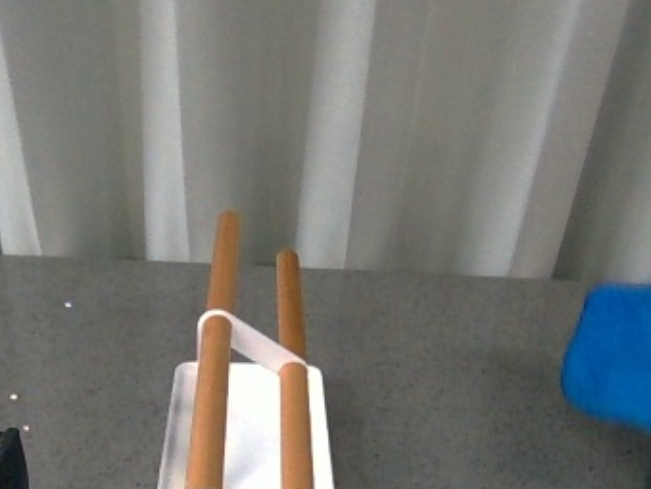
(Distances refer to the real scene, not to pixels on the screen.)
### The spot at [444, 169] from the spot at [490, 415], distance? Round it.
Around 25 cm.

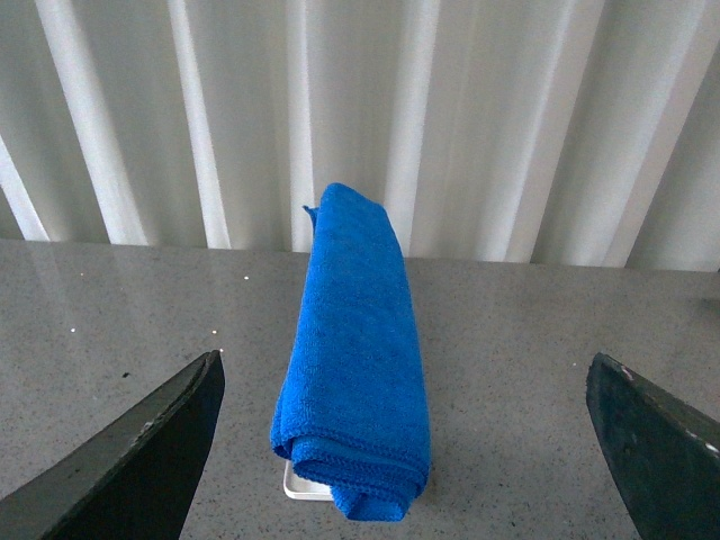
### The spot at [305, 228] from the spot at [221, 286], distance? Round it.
Around 16 cm.

